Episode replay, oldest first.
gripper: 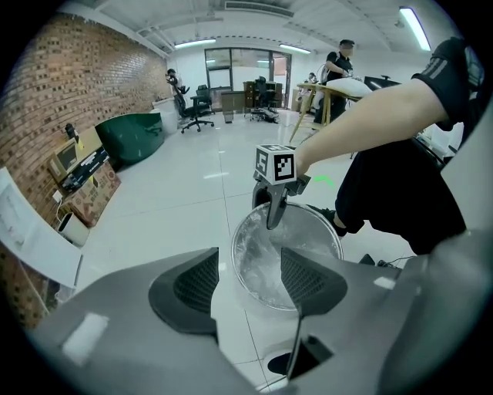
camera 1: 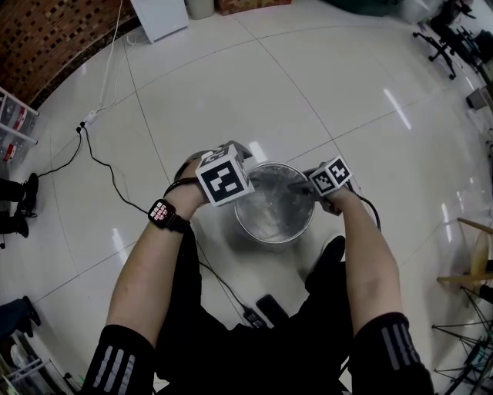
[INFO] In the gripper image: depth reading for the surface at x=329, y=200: 27.8 inches.
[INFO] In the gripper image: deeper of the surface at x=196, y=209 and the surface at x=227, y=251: The surface at x=196, y=209.
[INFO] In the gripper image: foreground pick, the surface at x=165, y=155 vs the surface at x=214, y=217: The surface at x=214, y=217.
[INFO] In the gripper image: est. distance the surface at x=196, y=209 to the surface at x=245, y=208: 11.8 inches.
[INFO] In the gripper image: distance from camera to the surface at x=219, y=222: 24.0 inches.
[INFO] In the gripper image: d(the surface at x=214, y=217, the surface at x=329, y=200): 29.9 inches.
